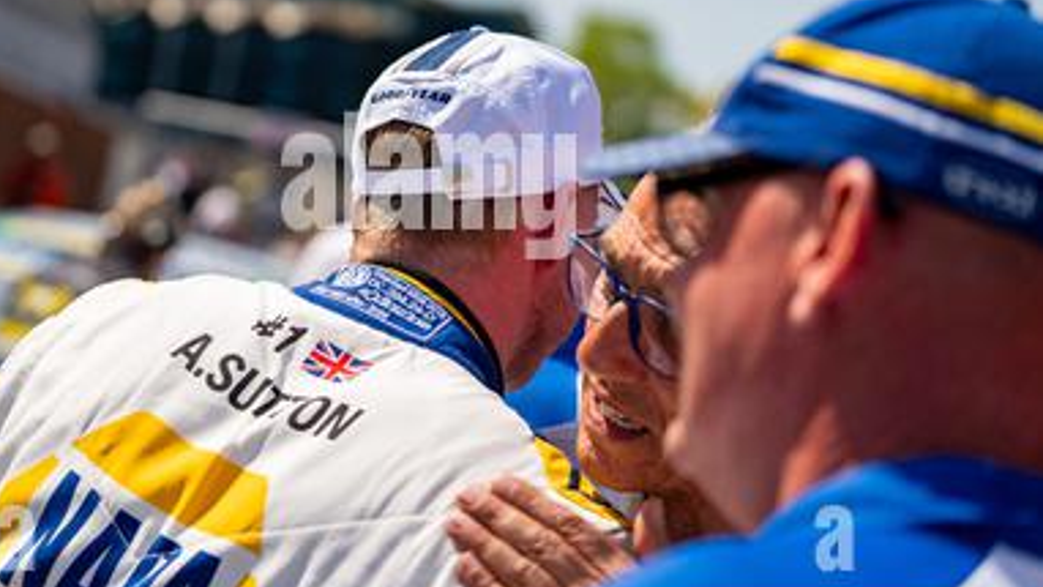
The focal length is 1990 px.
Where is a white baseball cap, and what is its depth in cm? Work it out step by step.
Pixel: (484, 118)
Opposite edges: (356, 126), (599, 110)
Size in pixels = √((599 − 356)² + (126 − 110)²) = 244 px
True size ≈ 18.4 cm
Depth = focal length × true size / size in pixels = 1990 × 18.4 / 244 = 150.1 cm
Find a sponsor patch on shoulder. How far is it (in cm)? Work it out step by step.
Pixel: (386, 301)
Opposite edges: (329, 279), (446, 326)
Size in pixels = √((446 − 329)² + (326 − 279)²) = 126 px
True size ≈ 8.8 cm
Depth = focal length × true size / size in pixels = 1990 × 8.8 / 126 = 139.0 cm
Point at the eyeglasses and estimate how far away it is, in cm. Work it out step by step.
Pixel: (637, 304)
Opposite edges: (572, 236), (678, 372)
Size in pixels = √((678 − 572)² + (372 − 236)²) = 172 px
True size ≈ 12.3 cm
Depth = focal length × true size / size in pixels = 1990 × 12.3 / 172 = 142.3 cm
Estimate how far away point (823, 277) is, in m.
1.020
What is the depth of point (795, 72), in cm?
105.8
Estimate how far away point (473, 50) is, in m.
1.523
